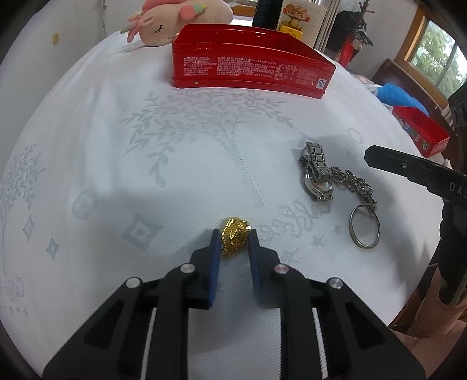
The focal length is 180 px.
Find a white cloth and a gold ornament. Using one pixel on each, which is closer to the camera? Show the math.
White cloth: at (148, 165), depth ≈ 14.5 cm
Gold ornament: at (235, 231), depth ≈ 12.2 cm
Depths: 12.2 < 14.5
Answer: gold ornament
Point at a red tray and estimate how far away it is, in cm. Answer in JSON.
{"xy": [211, 54], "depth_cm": 17.5}
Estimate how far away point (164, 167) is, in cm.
14.6
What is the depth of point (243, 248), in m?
0.12
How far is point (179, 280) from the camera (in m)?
0.07
